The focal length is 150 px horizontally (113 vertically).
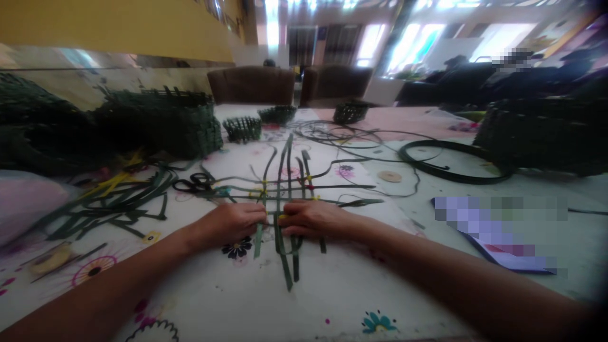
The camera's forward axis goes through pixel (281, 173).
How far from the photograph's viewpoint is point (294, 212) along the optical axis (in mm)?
261

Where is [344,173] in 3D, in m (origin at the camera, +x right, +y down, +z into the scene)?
(0.177, -0.001, 0.415)

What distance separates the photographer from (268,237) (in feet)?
0.890

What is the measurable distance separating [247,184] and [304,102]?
1.592 metres

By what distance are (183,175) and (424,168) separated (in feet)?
2.294

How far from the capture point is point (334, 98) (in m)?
1.536

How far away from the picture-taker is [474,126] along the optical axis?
25.53 inches

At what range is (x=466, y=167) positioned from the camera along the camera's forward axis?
443 mm

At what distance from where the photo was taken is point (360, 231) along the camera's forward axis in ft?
0.689

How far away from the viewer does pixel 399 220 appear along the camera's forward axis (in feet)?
0.953

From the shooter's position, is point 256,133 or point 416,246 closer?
point 416,246

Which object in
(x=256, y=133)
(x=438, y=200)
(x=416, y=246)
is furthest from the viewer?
(x=256, y=133)

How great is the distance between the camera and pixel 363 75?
1425mm

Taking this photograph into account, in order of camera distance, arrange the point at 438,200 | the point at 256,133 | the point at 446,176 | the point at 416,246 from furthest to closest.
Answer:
1. the point at 256,133
2. the point at 446,176
3. the point at 438,200
4. the point at 416,246

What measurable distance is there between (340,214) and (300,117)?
0.795 m

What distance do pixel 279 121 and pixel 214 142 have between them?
1.331ft

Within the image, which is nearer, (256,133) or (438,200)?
(438,200)

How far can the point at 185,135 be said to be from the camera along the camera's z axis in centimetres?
38.9

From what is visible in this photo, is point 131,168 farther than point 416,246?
Yes

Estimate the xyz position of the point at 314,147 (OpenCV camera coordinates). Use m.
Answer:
(0.122, -0.128, 0.542)

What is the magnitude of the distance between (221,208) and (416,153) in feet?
2.135

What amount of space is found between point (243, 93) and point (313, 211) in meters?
1.492

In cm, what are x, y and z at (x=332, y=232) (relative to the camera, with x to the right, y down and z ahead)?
(7.6, 11.4, 21.7)
